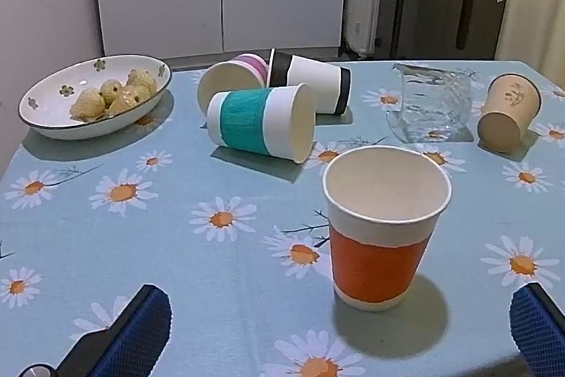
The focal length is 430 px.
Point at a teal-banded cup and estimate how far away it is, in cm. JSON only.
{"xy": [266, 122], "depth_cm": 37.1}
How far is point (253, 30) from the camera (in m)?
1.63
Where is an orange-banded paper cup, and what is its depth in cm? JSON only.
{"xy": [388, 197], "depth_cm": 27.4}
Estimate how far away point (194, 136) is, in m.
0.43
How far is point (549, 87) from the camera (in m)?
0.64
